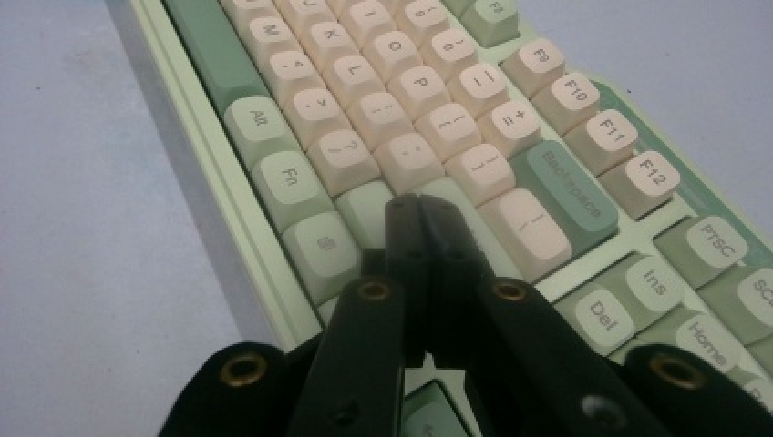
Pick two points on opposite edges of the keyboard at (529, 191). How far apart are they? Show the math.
Real size ≈ 18.2 cm
Edges: (194, 149), (743, 219)
Size in the image = √((743 − 194)² + (219 − 149)²) = 553 px
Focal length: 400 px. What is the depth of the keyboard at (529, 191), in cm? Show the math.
Distance from the camera = focal length × real size / size in the image = 400 × 18.2 / 553 = 13.2 cm
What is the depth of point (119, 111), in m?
0.148
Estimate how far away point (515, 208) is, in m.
0.119
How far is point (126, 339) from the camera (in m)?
0.112
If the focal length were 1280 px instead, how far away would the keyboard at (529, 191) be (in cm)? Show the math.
Distance from the camera = focal length × real size / size in the image = 1280 × 18.2 / 553 = 42.1 cm
